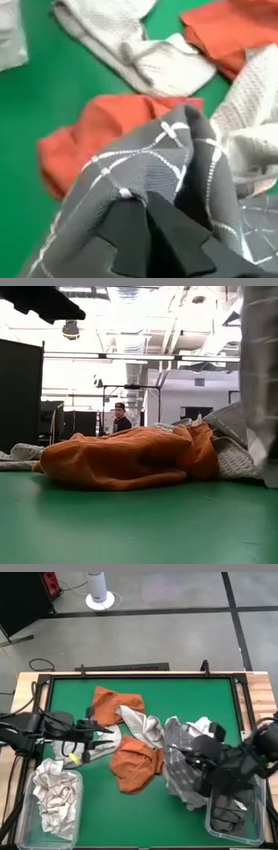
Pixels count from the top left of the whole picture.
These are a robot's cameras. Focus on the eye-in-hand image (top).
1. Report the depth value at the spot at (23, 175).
0.475 meters, roughly.
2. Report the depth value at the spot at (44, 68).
0.548 meters, roughly.
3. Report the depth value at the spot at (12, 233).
0.443 meters, roughly.
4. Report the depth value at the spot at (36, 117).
0.512 meters, roughly.
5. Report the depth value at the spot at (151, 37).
0.582 meters, roughly.
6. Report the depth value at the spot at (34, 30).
0.578 meters, roughly.
